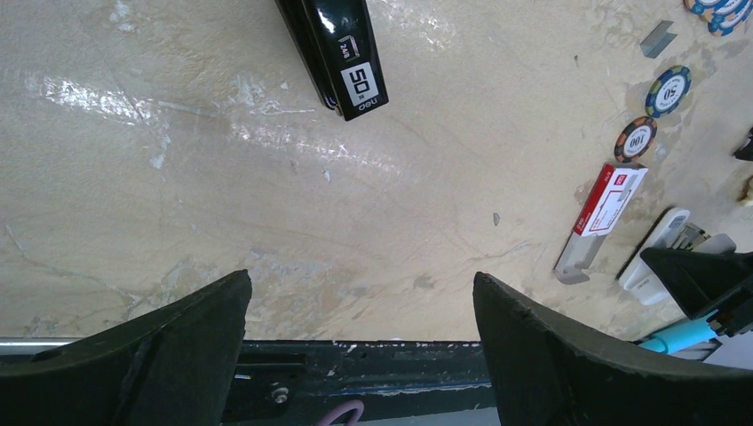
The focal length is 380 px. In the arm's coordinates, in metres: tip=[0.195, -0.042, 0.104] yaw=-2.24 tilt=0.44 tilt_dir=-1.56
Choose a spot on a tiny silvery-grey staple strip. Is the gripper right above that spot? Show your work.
Tiny silvery-grey staple strip: at (658, 38)
Where the gripper would land: (309, 172)
Offset right in the image ~ 0.243 m
Offset up in the image ~ 0.067 m
Image right, in the arm's axes = (cos(yaw), sin(yaw)) = (cos(-2.24), sin(-2.24)) = (-0.620, -0.784)
Image up, in the arm's axes = (-sin(yaw), cos(yaw)) = (0.784, -0.620)
Move = offset right * image right + offset up * image up = 0.243 * (-0.620, -0.784) + 0.067 * (0.784, -0.620) = (-0.098, -0.232) m
New position = tip + move = (0.195, -0.042) + (-0.098, -0.232) = (0.097, -0.274) m
Length of the move = sqrt((-0.098)**2 + (-0.232)**2) = 0.252 m
Lined up (within 0.02 m)? 0.252 >= 0.02, so no
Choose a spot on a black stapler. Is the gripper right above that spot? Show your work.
Black stapler: at (338, 55)
Where the gripper would land: (309, 172)
Offset right in the image ~ 0.009 m
Offset up in the image ~ 0.072 m
Image right, in the arm's axes = (cos(yaw), sin(yaw)) = (cos(-2.24), sin(-2.24)) = (-0.620, -0.784)
Image up, in the arm's axes = (-sin(yaw), cos(yaw)) = (0.784, -0.620)
Move = offset right * image right + offset up * image up = 0.009 * (-0.620, -0.784) + 0.072 * (0.784, -0.620) = (0.051, -0.052) m
New position = tip + move = (0.195, -0.042) + (0.051, -0.052) = (0.246, -0.094) m
Length of the move = sqrt(0.051**2 + (-0.052)**2) = 0.073 m
Lined up (within 0.02 m)? 0.073 >= 0.02, so no
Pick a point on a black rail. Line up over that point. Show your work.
Black rail: at (372, 373)
Where the gripper would land: (309, 172)
Offset right in the image ~ 0.041 m
Offset up in the image ~ -0.218 m
Image right, in the arm's axes = (cos(yaw), sin(yaw)) = (cos(-2.24), sin(-2.24)) = (-0.620, -0.784)
Image up, in the arm's axes = (-sin(yaw), cos(yaw)) = (0.784, -0.620)
Move = offset right * image right + offset up * image up = 0.041 * (-0.620, -0.784) + (-0.218) * (0.784, -0.620) = (-0.196, 0.103) m
New position = tip + move = (0.195, -0.042) + (-0.196, 0.103) = (-0.001, 0.061) m
Length of the move = sqrt((-0.196)**2 + 0.103**2) = 0.221 m
Lined up before moving (within 0.02 m)? 0.221 >= 0.02, so no
